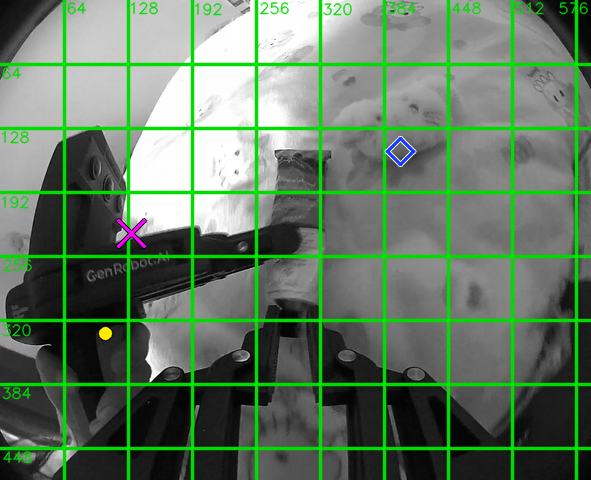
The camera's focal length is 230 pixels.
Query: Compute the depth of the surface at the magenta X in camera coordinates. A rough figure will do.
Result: 326 mm
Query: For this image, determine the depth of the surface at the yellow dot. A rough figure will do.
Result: 81 mm
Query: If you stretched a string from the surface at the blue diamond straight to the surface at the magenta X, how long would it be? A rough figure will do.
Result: 407 mm
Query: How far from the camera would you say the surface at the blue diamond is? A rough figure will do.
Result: 132 mm
